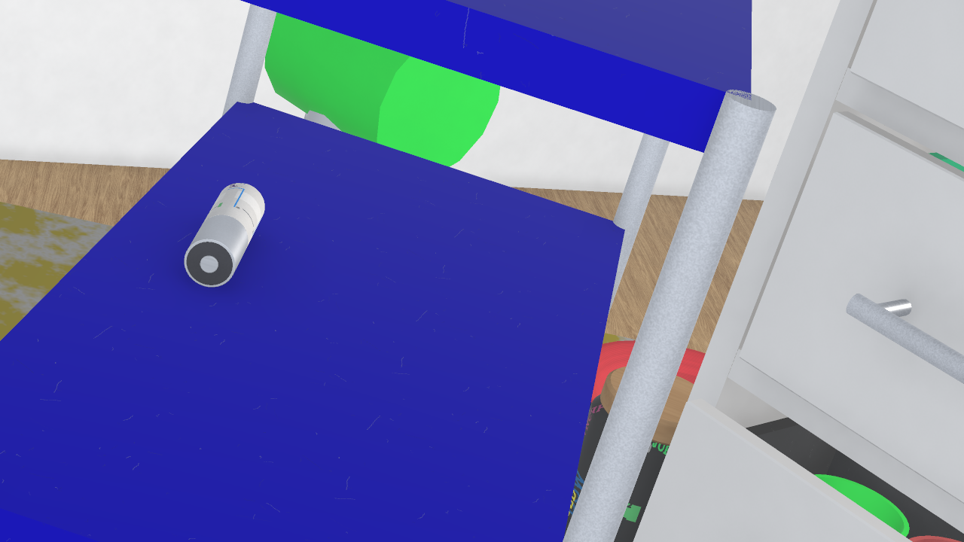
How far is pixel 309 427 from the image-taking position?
0.667 metres

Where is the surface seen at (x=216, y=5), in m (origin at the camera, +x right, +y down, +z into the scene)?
(-0.511, -0.511, 3.541)

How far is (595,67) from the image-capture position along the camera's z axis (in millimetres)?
491

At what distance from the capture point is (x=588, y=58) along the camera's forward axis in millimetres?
490

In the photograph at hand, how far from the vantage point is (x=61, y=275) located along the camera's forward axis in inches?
47.47

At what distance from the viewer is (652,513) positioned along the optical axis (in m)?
0.948

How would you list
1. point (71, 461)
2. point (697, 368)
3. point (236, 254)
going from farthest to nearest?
point (697, 368), point (236, 254), point (71, 461)

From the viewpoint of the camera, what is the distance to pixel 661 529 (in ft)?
3.098

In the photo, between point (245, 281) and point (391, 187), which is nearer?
point (245, 281)

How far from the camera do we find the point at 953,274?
0.854m

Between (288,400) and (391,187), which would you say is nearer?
(288,400)

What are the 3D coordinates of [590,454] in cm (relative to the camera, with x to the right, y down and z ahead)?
(6.2, 10.4, 104.1)

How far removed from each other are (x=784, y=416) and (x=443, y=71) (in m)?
0.288

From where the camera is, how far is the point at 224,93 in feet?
11.956

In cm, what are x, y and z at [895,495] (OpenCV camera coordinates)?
(23.2, 12.6, 103.0)

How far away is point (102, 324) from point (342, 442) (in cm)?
10.5

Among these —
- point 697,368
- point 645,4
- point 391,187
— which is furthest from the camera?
point 697,368

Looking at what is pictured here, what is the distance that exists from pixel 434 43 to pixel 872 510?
2.013ft

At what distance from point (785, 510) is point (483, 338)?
0.662 ft

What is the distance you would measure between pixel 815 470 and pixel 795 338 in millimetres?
157

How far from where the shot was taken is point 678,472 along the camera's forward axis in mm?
934

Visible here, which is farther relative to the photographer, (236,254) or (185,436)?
(236,254)

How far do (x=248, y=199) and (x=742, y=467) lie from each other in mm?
286
